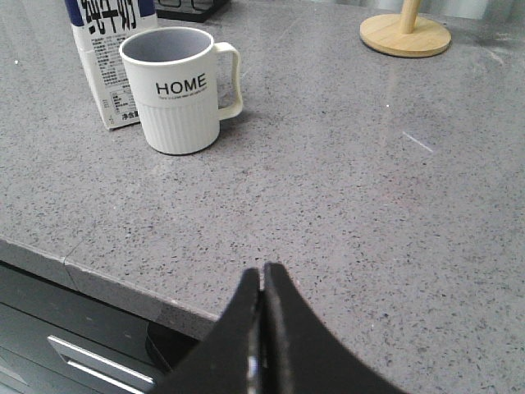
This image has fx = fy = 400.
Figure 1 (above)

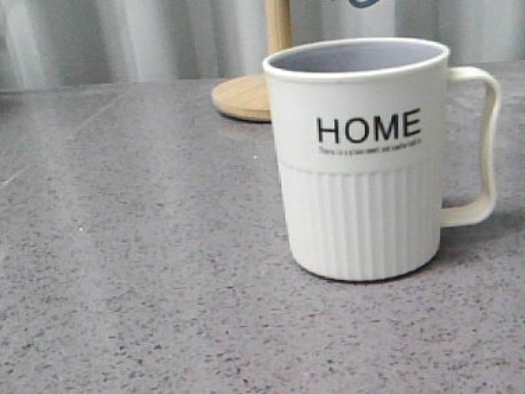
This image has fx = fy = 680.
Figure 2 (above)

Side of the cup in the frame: right.
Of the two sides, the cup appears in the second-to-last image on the left.
